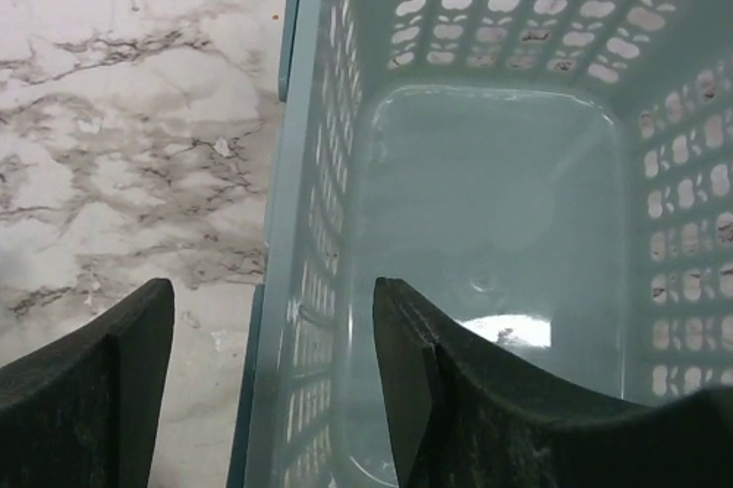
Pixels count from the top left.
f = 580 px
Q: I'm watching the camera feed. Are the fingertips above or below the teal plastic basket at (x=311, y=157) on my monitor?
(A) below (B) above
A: (A) below
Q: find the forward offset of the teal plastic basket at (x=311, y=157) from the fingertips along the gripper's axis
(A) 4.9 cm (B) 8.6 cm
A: (A) 4.9 cm
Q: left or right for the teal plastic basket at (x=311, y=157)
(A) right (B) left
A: (A) right
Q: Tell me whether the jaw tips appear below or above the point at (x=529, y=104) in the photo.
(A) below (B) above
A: (A) below
